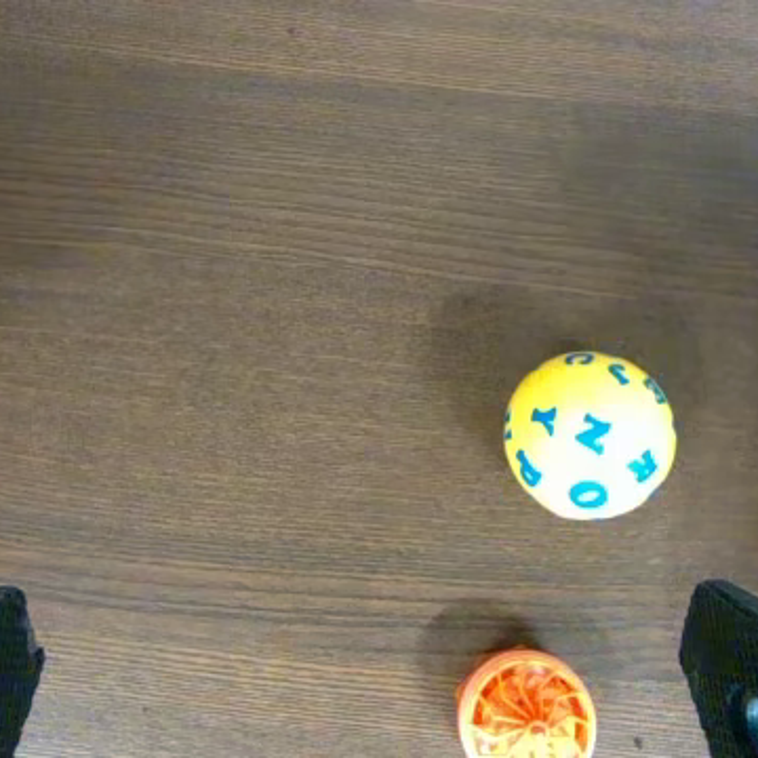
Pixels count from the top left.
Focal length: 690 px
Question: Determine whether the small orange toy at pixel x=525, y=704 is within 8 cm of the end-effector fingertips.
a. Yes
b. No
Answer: b.

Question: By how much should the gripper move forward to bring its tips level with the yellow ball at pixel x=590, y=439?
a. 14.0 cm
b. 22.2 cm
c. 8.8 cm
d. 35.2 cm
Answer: a.

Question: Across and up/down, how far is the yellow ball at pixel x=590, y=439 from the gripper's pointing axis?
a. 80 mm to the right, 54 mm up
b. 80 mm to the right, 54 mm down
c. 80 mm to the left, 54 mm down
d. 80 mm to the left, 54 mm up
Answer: b.

